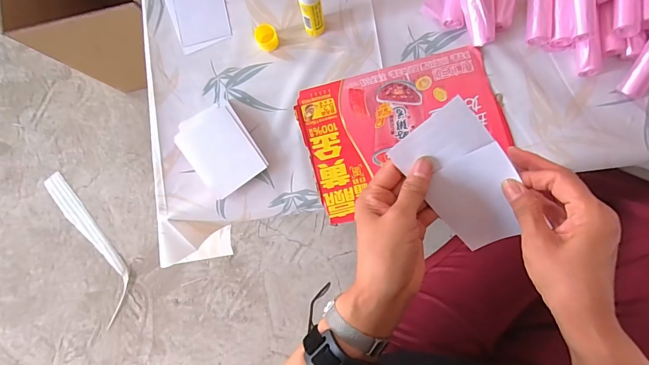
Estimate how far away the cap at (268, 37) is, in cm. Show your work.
Edge pixels: (266, 23), (266, 52)
True size ≈ 4.2 cm
Size in pixels = 52 − 23 = 29 px
Focal length ≈ 380 px
Depth = focal length × true size / size in pixels = 380 × 4.2 / 29 = 55.0 cm
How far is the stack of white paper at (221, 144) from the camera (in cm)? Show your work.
Edge pixels: (196, 114), (243, 184)
True size ≈ 12.3 cm
Size in pixels = √((243 − 196)² + (184 − 114)²) = 84 px
Depth = focal length × true size / size in pixels = 380 × 12.3 / 84 = 55.6 cm
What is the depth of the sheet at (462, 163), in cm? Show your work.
Edge pixels: (421, 123), (515, 236)
True size ≈ 13.7 cm
Size in pixels = √((515 − 421)² + (236 − 123)²) = 147 px
Depth = focal length × true size / size in pixels = 380 × 13.7 / 147 = 35.4 cm
